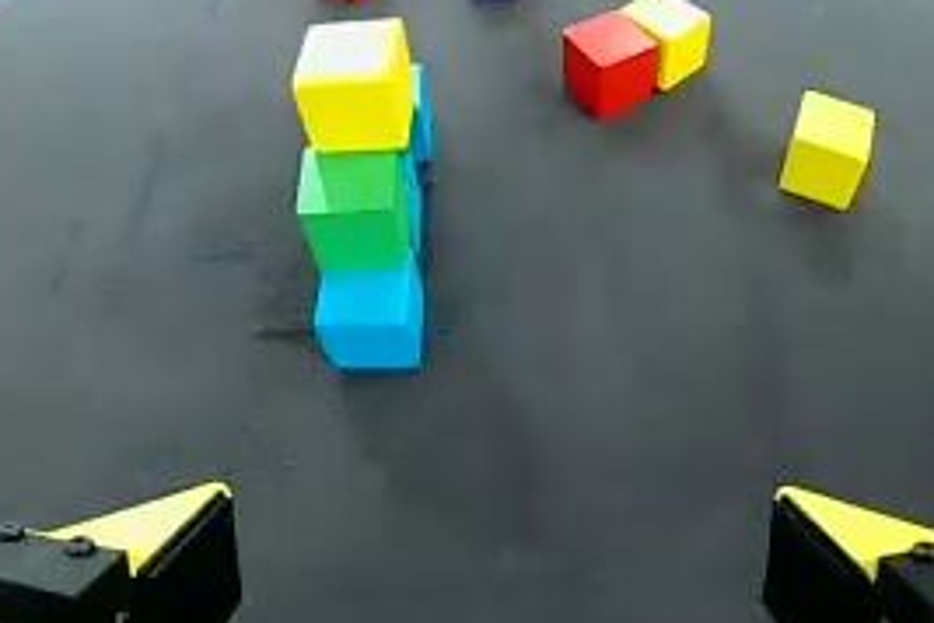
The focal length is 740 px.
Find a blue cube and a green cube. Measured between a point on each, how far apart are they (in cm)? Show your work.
Blue cube: pixel (369, 309), depth ≈ 22.8 cm
Green cube: pixel (351, 197), depth ≈ 22.0 cm
Gap in the image plane ≈ 3.5 cm
Depth gap = 22.8 − 22.0 = 0.8 cm
Straight-line distance = √(gap in the image plane² + depth gap²) = √(3.5² + 0.8²) = 3.6 cm
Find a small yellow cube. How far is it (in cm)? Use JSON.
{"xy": [669, 19], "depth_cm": 31.3}
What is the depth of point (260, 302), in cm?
26.9
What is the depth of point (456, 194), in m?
0.296
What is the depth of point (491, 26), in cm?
36.4
